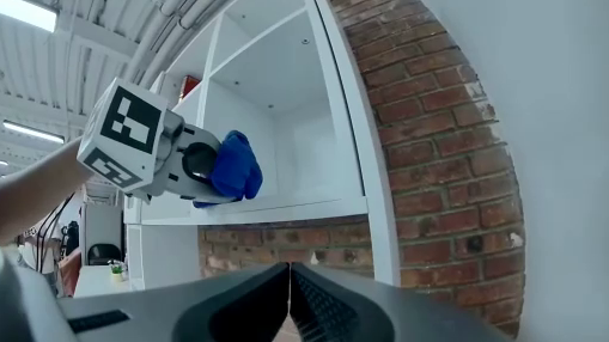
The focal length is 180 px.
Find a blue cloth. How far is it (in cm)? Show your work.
Position in the image: (235, 165)
Edges: (216, 159), (261, 173)
Size in pixels = sqrt((261 - 216)**2 + (173 - 159)**2) = 47 px
Actual size ~ 6.3 cm
Depth = focal length * actual size / size in pixels = 180 * 6.3 / 47 = 24.1 cm
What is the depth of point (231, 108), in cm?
40.8
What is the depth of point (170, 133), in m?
0.174
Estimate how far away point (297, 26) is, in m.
0.265
